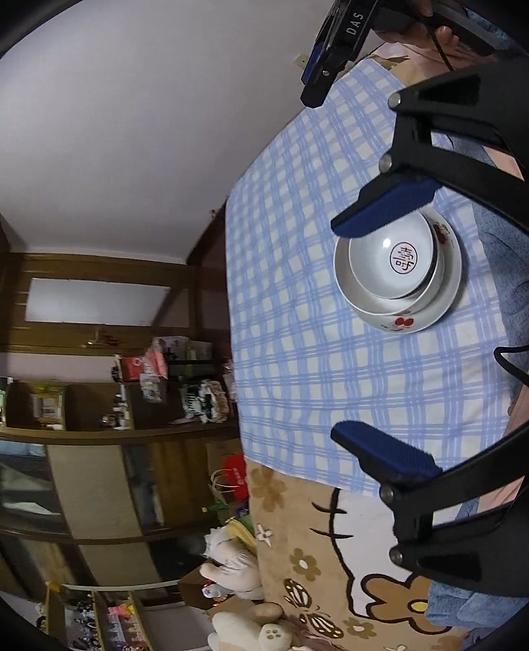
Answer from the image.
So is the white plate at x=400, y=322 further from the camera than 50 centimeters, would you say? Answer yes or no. No.
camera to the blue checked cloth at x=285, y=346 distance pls 52 centimeters.
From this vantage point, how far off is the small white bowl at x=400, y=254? 27 centimeters.
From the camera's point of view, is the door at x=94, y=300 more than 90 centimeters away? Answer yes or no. Yes.
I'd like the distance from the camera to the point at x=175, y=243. 209 centimeters.
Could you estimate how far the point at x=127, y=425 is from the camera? 124 centimeters.
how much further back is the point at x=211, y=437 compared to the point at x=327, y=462 106 centimeters.
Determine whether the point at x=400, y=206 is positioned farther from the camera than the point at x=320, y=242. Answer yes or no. No.
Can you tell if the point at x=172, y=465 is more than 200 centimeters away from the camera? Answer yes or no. No.
